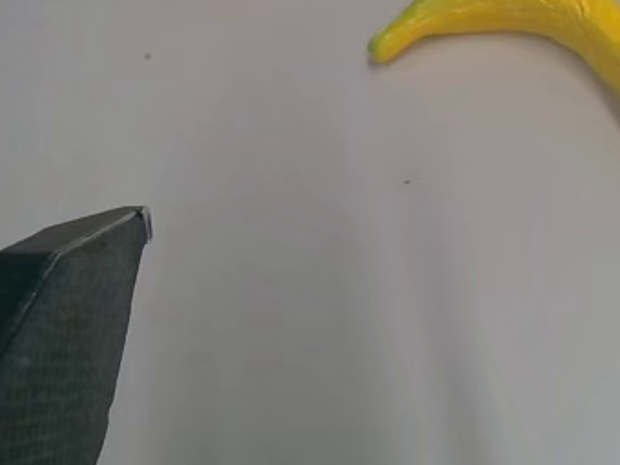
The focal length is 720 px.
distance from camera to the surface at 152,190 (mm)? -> 317 millimetres
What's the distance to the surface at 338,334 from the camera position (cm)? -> 26.7 centimetres
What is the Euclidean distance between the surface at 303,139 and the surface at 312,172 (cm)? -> 1.8 centimetres
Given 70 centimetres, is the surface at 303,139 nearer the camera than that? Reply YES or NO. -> YES
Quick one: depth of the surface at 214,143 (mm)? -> 323 millimetres
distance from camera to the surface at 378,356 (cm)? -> 26.0 centimetres
